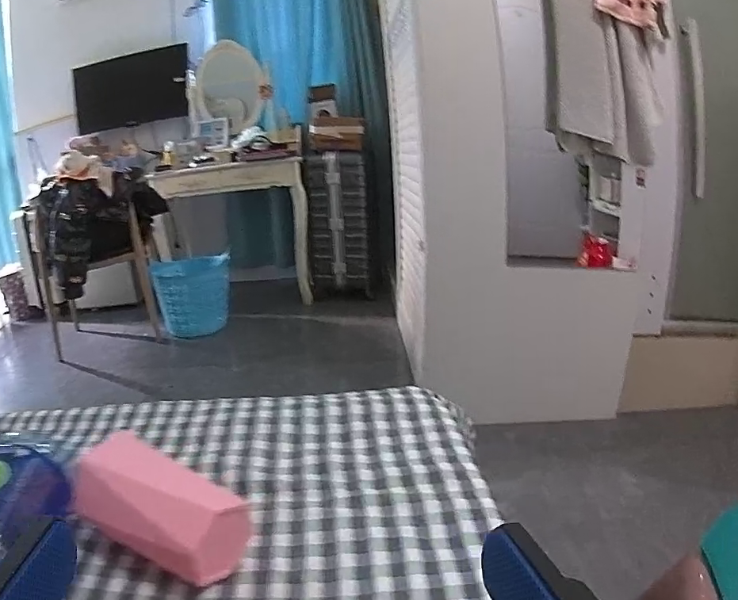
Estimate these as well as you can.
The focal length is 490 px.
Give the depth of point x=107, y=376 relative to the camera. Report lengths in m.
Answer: 1.638
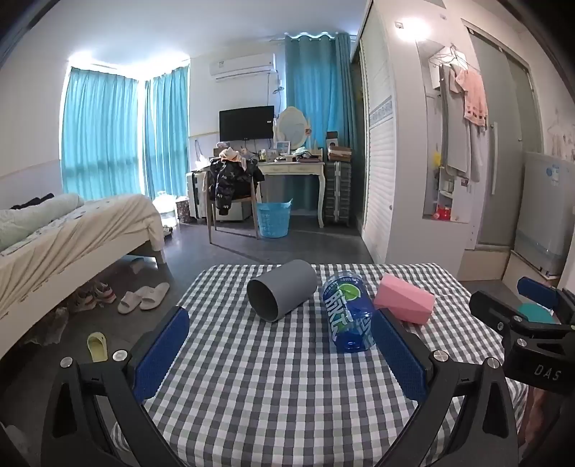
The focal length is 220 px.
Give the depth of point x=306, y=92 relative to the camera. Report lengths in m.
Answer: 2.258
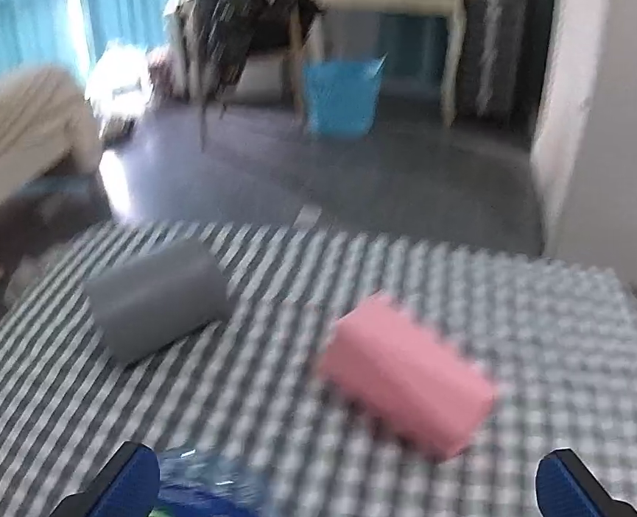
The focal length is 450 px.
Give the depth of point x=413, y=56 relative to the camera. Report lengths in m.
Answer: 2.371
